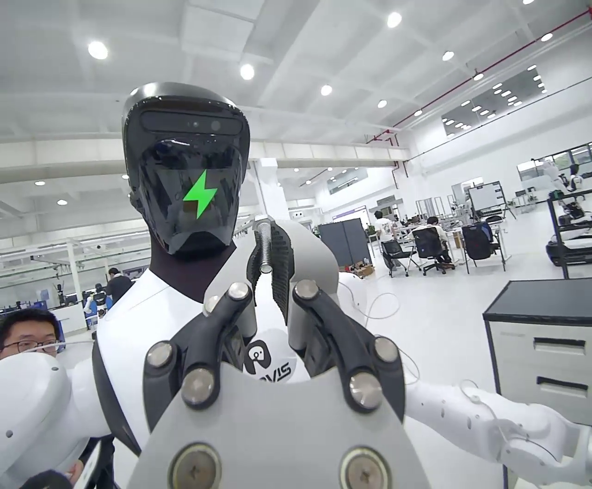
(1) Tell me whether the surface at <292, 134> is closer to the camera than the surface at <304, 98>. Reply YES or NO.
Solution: NO
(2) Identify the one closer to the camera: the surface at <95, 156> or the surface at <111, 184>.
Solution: surface at <95, 156>
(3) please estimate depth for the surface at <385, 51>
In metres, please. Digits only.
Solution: 3.88
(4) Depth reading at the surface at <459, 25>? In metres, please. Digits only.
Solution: 3.46
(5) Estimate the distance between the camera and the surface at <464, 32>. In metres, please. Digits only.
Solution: 3.62
